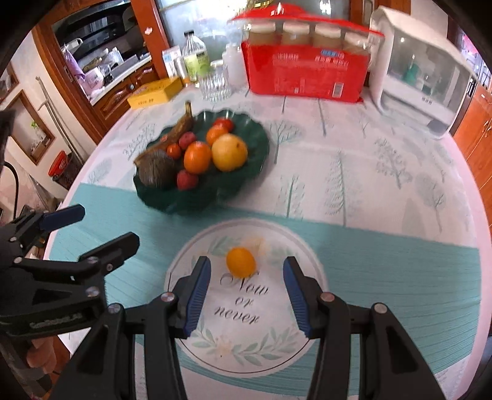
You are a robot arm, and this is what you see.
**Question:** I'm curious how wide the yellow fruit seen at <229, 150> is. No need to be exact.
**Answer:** Somewhere near 52mm.

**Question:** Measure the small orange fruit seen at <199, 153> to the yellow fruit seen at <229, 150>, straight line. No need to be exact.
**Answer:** approx 43mm

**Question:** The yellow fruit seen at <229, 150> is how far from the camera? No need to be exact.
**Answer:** About 251mm.

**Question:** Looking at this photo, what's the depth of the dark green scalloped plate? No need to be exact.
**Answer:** The depth is 272mm.

